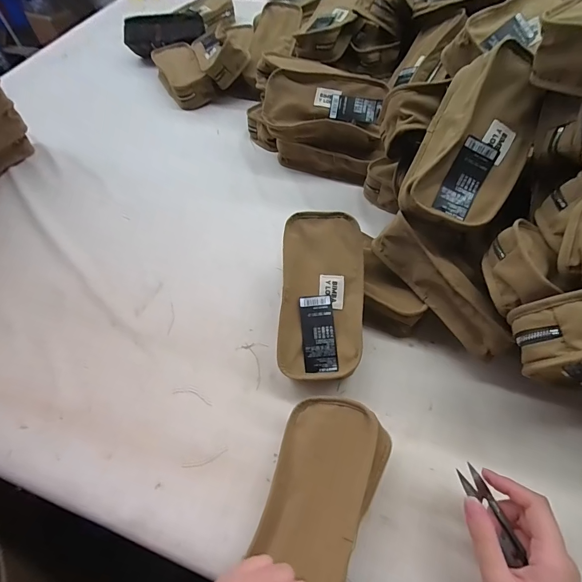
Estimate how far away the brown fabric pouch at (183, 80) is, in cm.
77.6
